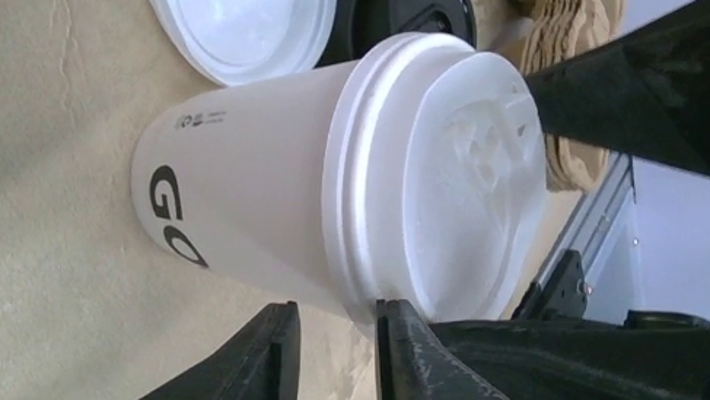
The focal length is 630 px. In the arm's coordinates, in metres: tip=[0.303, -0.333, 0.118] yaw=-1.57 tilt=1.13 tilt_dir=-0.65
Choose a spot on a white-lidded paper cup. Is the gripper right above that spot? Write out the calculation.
White-lidded paper cup: pixel (338, 183)
Spot straight below the gripper: (339, 313)
Offset right in the image ≈ -0.004 m
Offset up in the image ≈ 0.031 m
Image right, in the arm's axes = (cos(yaw), sin(yaw)) = (cos(-1.57), sin(-1.57)) = (0.001, -1.000)
Image up, in the arm's axes = (-sin(yaw), cos(yaw)) = (1.000, 0.001)
Move = offset right * image right + offset up * image up = -0.004 * (0.001, -1.000) + 0.031 * (1.000, 0.001) = (0.031, 0.004) m
Target = tip + move = (0.303, -0.333) + (0.031, 0.004) = (0.334, -0.329) m
Length of the move = sqrt(0.031^2 + 0.004^2) = 0.031 m
Lined up (within 0.02 m)? 0.031 >= 0.02, so no
